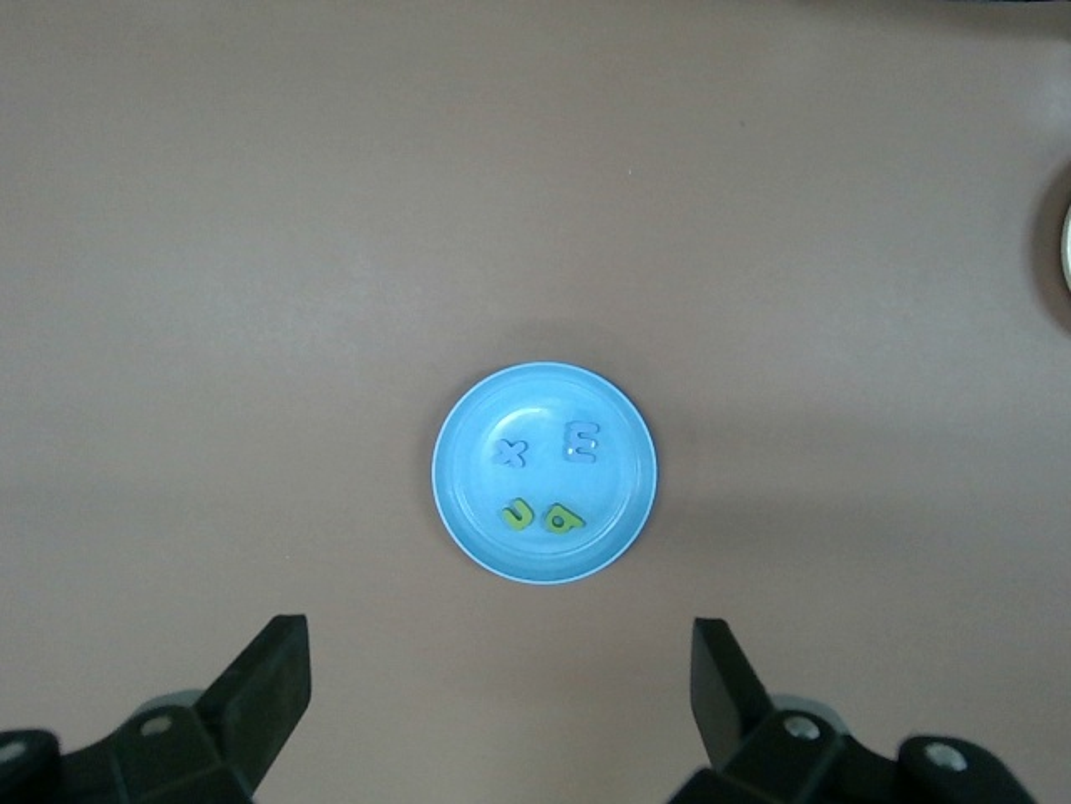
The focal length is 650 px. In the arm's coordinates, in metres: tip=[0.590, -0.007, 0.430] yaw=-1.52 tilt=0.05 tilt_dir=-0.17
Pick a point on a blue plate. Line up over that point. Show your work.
Blue plate: at (546, 384)
Where the gripper would land: (525, 460)
Gap right in the image ≈ 0.021 m
Gap up in the image ≈ 0.069 m
Image right, in the arm's axes = (cos(yaw), sin(yaw)) = (cos(-1.52), sin(-1.52)) = (0.051, -0.999)
Image up, in the arm's axes = (-sin(yaw), cos(yaw)) = (0.999, 0.051)
Move = gap right * image right + gap up * image up = 0.021 * (0.051, -0.999) + 0.069 * (0.999, 0.051) = (0.070, -0.017) m
Goal = tip + move = (0.590, -0.007) + (0.070, -0.017) = (0.660, -0.024) m
Distance to move = sqrt(0.070^2 + (-0.017)^2) = 0.072 m
Lined up to begin with (within 0.02 m)? 0.072 >= 0.02, so no
